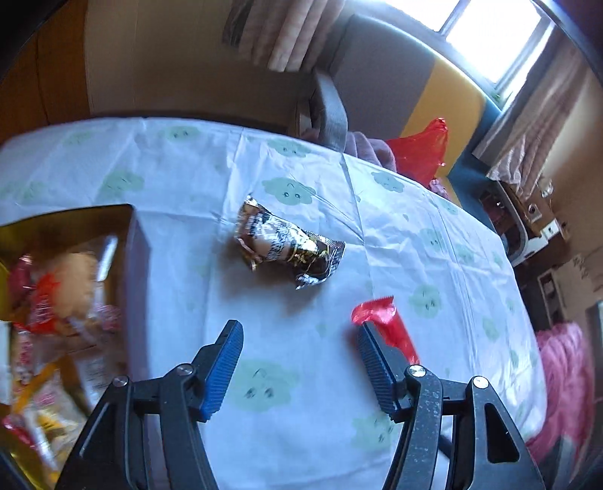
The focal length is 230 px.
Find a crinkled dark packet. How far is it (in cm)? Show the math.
Pixel: (286, 245)
Endpoints: (236, 225), (333, 273)
Span in the image = √((333 - 236)² + (273 - 225)²) = 108 px
Physical span ≈ 10.2 cm
Depth = focal length · physical span / span in the image = 230 · 10.2 / 108 = 21.7 cm
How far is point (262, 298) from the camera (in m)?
0.204
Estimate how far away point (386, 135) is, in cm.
86.1
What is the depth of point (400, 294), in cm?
26.0
